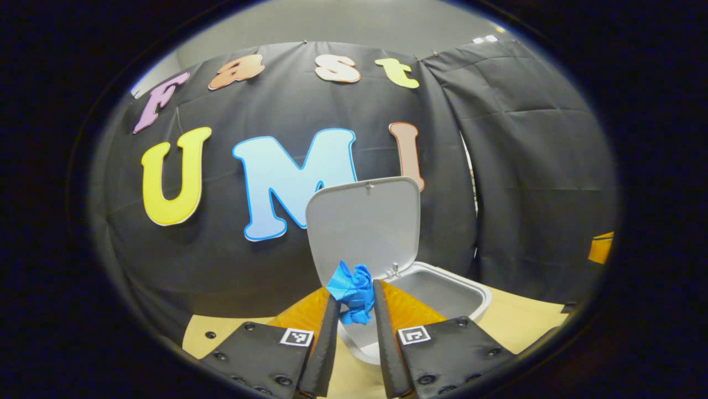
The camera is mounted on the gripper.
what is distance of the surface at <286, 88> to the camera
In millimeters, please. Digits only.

458

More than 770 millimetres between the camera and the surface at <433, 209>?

No.

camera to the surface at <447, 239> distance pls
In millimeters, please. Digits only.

617

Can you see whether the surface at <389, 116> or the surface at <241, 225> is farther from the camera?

surface at <389, 116>

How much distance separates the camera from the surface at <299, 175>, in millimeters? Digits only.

465

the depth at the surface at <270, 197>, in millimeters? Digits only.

438

